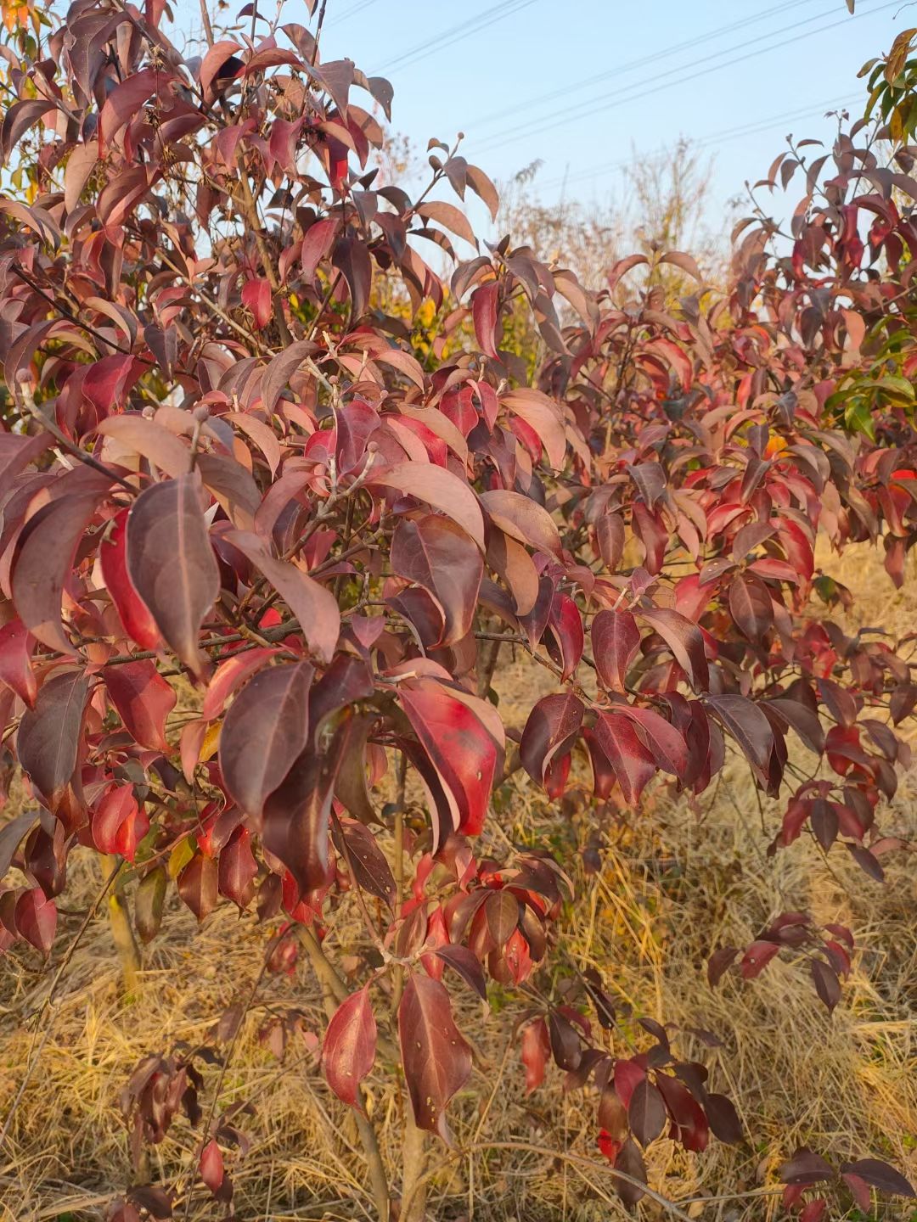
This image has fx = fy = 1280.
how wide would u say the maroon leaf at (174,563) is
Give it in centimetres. 4.3
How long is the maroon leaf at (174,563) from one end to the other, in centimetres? 9.0
